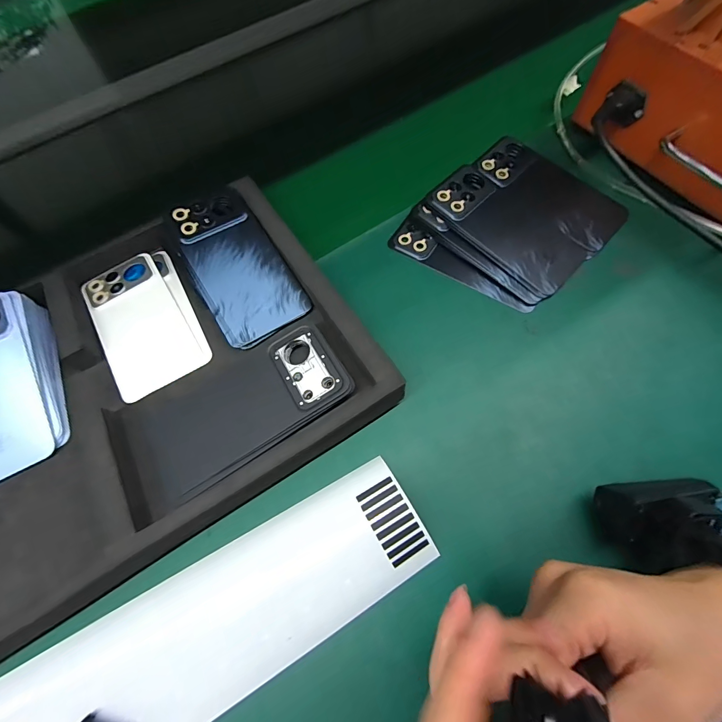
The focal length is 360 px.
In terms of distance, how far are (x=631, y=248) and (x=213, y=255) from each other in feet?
1.317

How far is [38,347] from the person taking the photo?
12.56 inches

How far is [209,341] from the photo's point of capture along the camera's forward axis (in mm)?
329

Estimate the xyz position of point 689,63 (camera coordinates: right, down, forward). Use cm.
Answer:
(27.5, -24.8, 30.3)

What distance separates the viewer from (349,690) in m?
0.237

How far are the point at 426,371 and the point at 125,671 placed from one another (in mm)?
313

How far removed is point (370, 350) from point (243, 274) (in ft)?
0.472

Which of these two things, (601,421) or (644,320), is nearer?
(601,421)

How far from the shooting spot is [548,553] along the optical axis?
0.854 ft

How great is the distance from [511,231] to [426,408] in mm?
205

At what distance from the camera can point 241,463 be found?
0.261 m

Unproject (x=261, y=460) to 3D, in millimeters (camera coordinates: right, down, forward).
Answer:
(-71, 71, 258)

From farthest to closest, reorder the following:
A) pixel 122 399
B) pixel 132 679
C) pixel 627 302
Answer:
pixel 627 302, pixel 122 399, pixel 132 679

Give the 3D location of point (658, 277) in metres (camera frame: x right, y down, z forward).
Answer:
(0.281, -0.079, 0.343)

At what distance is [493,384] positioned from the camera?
0.315 metres

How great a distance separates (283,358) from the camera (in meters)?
0.299

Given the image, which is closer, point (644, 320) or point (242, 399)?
point (242, 399)

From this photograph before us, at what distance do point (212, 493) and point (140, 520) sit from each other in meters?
0.051

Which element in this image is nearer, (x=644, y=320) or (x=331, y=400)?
(x=331, y=400)

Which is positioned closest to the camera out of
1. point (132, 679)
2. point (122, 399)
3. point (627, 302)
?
point (132, 679)

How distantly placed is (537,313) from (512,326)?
2.7cm

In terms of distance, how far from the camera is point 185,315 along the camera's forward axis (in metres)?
0.343

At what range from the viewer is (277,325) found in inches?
12.69
